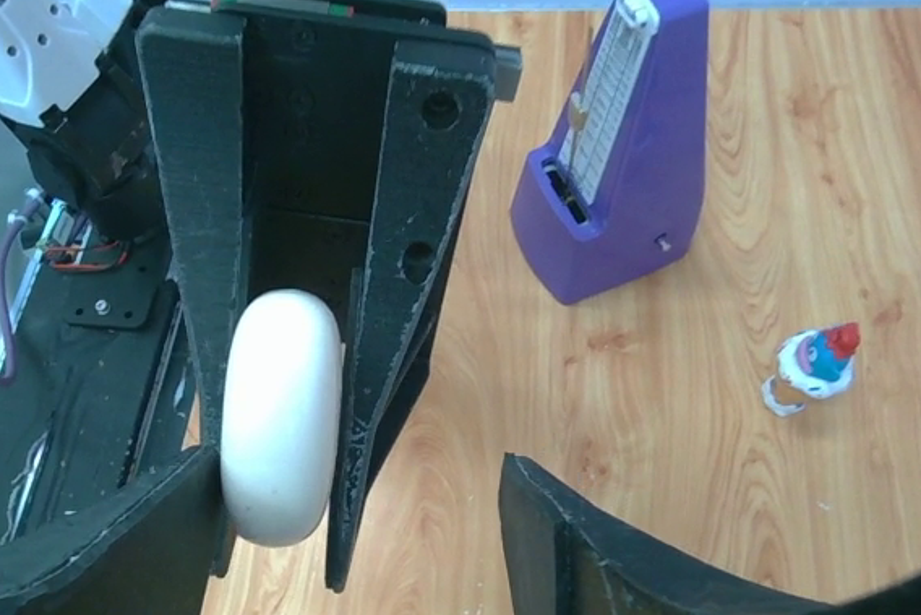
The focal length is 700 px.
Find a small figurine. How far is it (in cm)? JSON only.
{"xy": [814, 375], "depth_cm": 39.2}
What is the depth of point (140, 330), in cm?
51.6
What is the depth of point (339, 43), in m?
0.144
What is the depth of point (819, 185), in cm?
50.4
